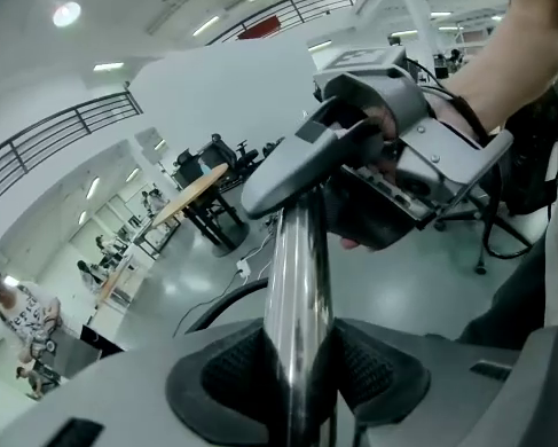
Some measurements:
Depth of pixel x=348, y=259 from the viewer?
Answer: 1.10 metres.
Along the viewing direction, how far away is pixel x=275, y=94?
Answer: 3.15 metres.
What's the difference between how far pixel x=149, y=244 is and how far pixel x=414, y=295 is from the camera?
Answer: 2.53 metres.
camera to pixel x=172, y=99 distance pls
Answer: 3.19 metres.
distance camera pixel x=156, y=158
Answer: 3.22 metres.
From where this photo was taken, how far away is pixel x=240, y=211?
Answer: 2.66 metres.
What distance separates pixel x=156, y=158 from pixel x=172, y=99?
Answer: 1.44 metres.
